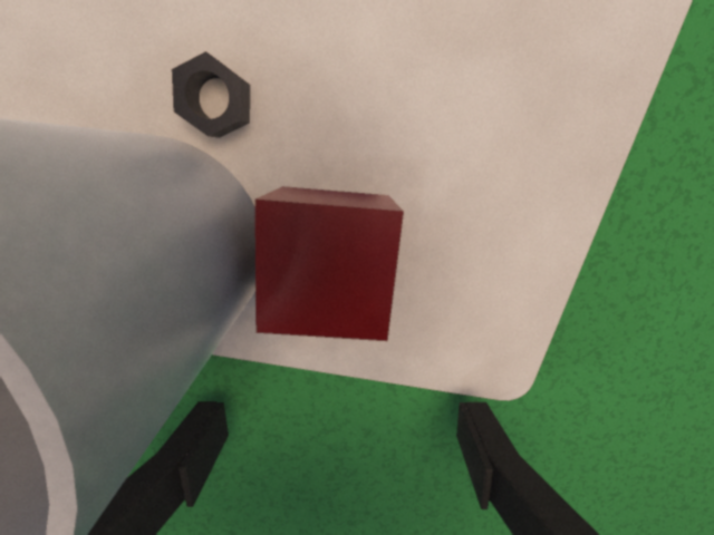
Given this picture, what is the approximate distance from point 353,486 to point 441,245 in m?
0.121

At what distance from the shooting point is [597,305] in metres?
0.136

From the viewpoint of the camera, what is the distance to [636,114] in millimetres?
112

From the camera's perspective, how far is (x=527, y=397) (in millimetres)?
149

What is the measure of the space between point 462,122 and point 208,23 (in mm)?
83

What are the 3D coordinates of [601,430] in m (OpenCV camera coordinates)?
(0.110, 0.073, 0.155)

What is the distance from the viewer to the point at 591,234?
0.124 m

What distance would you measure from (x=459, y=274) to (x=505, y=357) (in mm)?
42

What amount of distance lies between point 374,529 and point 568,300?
0.471ft

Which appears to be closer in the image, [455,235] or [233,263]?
[233,263]

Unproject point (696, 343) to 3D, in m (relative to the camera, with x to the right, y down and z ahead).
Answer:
(0.140, 0.031, 0.143)

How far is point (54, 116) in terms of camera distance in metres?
0.109

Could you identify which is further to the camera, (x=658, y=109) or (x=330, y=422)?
(x=330, y=422)

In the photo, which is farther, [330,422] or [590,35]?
[330,422]

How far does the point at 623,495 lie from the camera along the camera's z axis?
168 millimetres

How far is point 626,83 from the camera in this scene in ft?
0.359

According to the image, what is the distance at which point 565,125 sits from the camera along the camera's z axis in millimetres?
113
